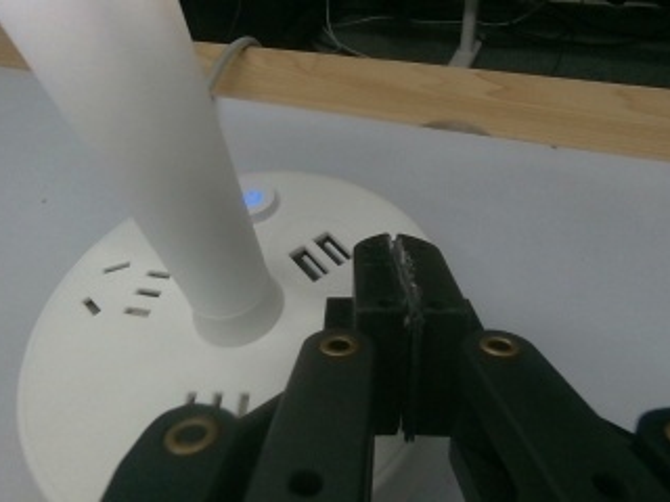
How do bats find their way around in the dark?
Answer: Most bats that hunt insects make high-pitched calls and listen for the echoes.
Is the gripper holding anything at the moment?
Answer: No, its jaws are closed and empty.
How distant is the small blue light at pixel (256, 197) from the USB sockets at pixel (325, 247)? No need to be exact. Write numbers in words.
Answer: Three centimetres.
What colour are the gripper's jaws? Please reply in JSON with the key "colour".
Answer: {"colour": "black"}
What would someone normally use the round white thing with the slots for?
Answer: It is normally used to plug in and power electrical devices.
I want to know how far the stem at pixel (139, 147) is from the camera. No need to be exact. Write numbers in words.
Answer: Seven centimetres.
